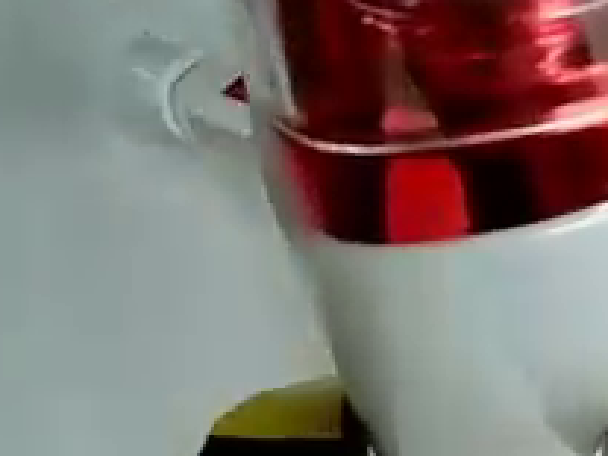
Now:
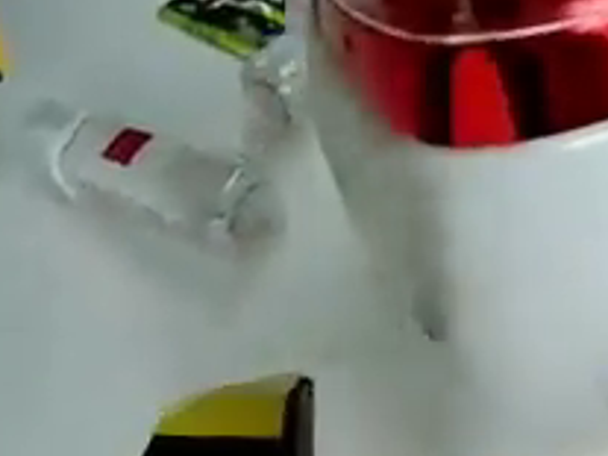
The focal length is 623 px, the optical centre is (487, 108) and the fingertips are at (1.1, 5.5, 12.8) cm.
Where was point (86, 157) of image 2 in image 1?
[203, 93]
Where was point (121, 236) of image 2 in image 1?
[230, 177]
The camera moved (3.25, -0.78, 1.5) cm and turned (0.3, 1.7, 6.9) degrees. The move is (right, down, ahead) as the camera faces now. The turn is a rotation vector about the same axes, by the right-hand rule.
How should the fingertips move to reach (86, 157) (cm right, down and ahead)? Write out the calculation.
In image 1: (203, 93)
Lens distortion: too large to triangulate
Estimated depth ≈ 17.8 cm
Right of the camera ≈ -13.5 cm
Down from the camera ≈ 1.6 cm
Offset = (right, down, depth) - fingertips = (-13.5, 1.6, 17.8) - (1.1, 5.5, 12.8) = (-14.6, -3.9, 5.0) cm
Would closing now pinch that exact spot? no
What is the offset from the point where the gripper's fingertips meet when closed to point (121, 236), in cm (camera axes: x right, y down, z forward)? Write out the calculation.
In image 1: (230, 177)
Lens distortion: too large to triangulate
Estimated depth ≈ 18.6 cm
Right of the camera ≈ -12.7 cm
Down from the camera ≈ 4.5 cm
Offset = (right, down, depth) - fingertips = (-12.7, 4.5, 18.6) - (1.1, 5.5, 12.8) = (-13.8, -1.0, 5.8) cm
Would closing now pinch that exact spot? no
